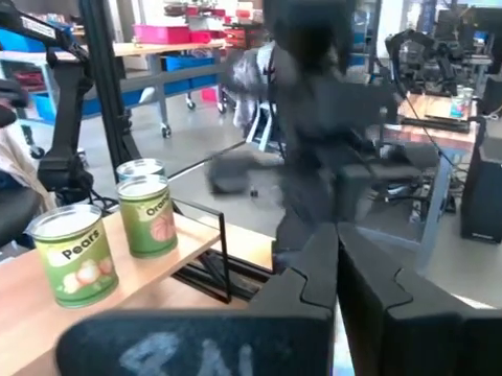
Input: How much is the distance from the green can at (68, 234) to the green-sided can at (147, 166)? In centimeters, please. Roughly is fine.
Output: 18
Input: Estimate the camera's range to the green-sided can at (147, 166). In centimeters, please. Roughly is fine.
Output: 52
Input: What length does the green can at (68, 234) have? In centimeters, please. Roughly is fine.
Output: 12
